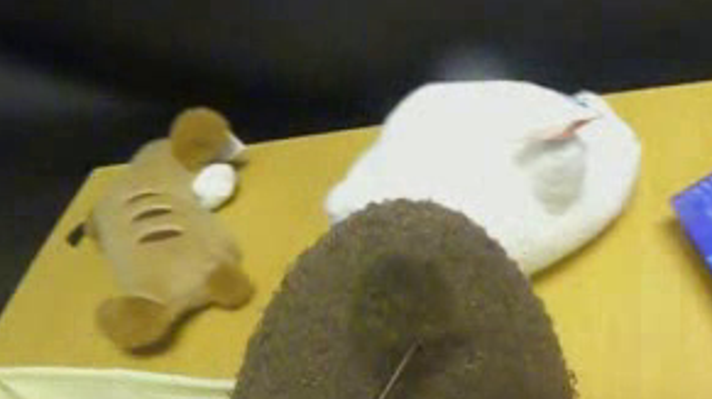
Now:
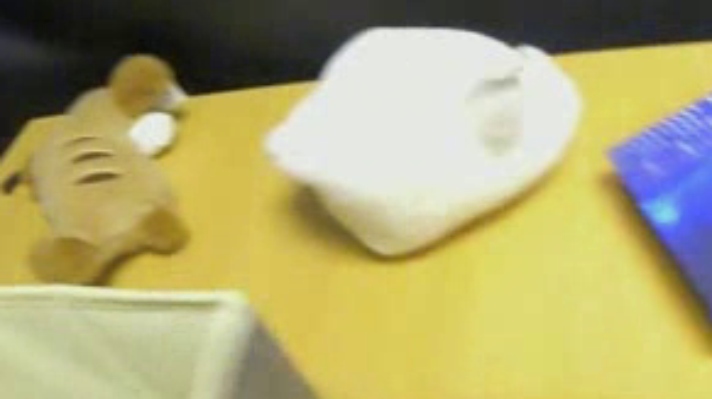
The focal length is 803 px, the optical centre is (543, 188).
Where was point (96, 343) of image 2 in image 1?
out of view
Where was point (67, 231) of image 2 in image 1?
[132, 290]
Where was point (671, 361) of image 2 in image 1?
out of view
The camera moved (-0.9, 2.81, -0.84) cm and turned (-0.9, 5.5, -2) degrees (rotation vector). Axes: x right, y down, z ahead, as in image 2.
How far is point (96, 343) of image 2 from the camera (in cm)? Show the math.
In image 1: out of view, so can't triangulate
Estimated depth ~ 31.6 cm
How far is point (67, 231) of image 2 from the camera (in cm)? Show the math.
In image 1: (132, 290)
Lens distortion: too large to triangulate
Estimated depth ~ 48.5 cm
